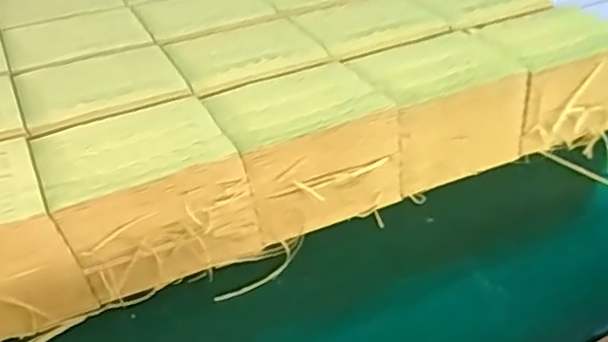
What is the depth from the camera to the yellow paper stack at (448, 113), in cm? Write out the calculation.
Edge pixels: (346, 64), (516, 157)
Real span across the line of sight ≈ 22.1 cm
Apparent span = sqrt((516 - 346)^2 + (157 - 64)^2) = 194 px
Focal length ≈ 640 px
Distance = focal length * real span / apparent span = 640 * 22.1 / 194 = 72.9 cm
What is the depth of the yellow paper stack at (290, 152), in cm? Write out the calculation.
Edge pixels: (244, 164), (396, 113)
Real span across the line of sight ≈ 16.6 cm
Apparent span = sqrt((396 - 244)^2 + (164 - 113)^2) = 160 px
Distance = focal length * real span / apparent span = 640 * 16.6 / 160 = 66.4 cm
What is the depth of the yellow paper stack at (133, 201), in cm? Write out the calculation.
Edge pixels: (56, 223), (242, 164)
Real span across the line of sight ≈ 18.5 cm
Apparent span = sqrt((242 - 56)^2 + (223 - 164)^2) = 195 px
Distance = focal length * real span / apparent span = 640 * 18.5 / 195 = 60.7 cm
